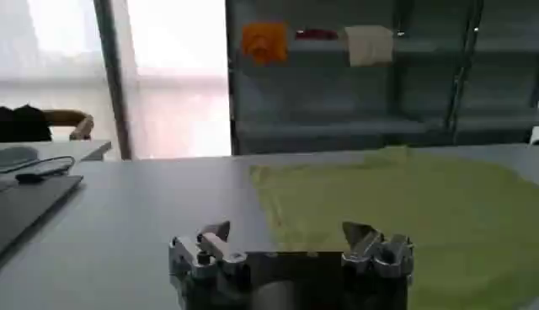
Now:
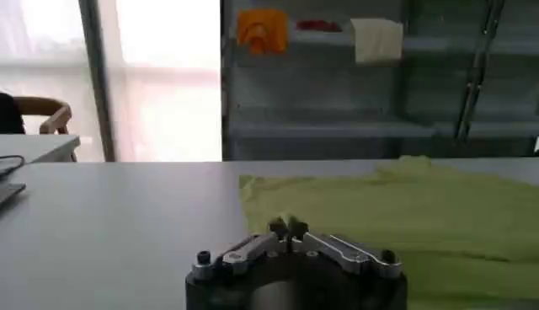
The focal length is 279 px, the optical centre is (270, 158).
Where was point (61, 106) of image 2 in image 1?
[85, 117]
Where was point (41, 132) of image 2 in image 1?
[70, 140]
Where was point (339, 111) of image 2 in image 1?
[339, 111]
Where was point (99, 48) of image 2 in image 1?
[116, 62]
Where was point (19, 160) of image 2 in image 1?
[70, 159]
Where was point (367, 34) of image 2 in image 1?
[360, 41]
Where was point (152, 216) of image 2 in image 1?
[183, 197]
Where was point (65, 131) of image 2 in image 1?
[89, 138]
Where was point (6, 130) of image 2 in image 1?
[37, 139]
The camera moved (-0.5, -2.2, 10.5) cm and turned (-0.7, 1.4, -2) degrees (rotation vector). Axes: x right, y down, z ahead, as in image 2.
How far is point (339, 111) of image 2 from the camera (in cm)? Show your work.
Same point in image 1: (339, 111)
Lens distortion: small
Without the rotation = (339, 111) rotated by (0.7, -1.4, 2) degrees = (334, 110)
Parallax in x = 334 - 339 = -5 px, too small to triangulate
Estimated depth ~ 144.3 cm
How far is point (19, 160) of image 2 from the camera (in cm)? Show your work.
Same point in image 1: (70, 159)
Lens distortion: small
Without the rotation = (70, 159) rotated by (0.7, -1.4, 2) degrees = (60, 148)
Parallax in x = 60 - 19 = 41 px
Pixels from centre = 60 - 270 = -210 px
Depth = (focal length * move right - pixels from centre * move ahead) / parallax = (279 * (-0.5) - (-210) * 10.5) / 41 = (-139.5 - (-2205)) / 41 = 2065.5 / 41 = 50.4 cm
